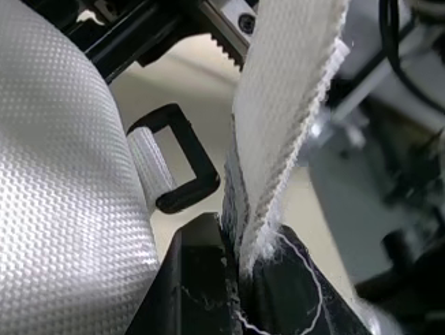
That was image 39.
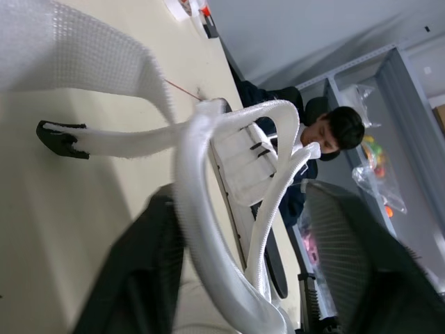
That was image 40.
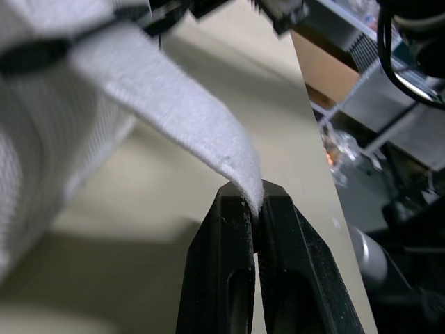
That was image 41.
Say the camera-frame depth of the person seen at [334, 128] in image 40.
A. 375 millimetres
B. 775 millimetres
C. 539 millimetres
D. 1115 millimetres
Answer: D
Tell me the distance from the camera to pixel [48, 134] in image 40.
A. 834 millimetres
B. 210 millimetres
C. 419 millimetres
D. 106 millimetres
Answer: D
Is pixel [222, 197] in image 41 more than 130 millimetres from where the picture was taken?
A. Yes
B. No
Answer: B
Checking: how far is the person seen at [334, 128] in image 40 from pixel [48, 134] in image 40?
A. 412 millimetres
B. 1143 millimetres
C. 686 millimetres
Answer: B
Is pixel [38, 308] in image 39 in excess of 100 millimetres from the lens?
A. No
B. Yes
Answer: A
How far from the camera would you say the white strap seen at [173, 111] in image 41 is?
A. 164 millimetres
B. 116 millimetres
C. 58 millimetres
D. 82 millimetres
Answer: C
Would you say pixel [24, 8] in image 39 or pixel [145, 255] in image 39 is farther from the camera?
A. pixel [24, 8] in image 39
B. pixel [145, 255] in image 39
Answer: A
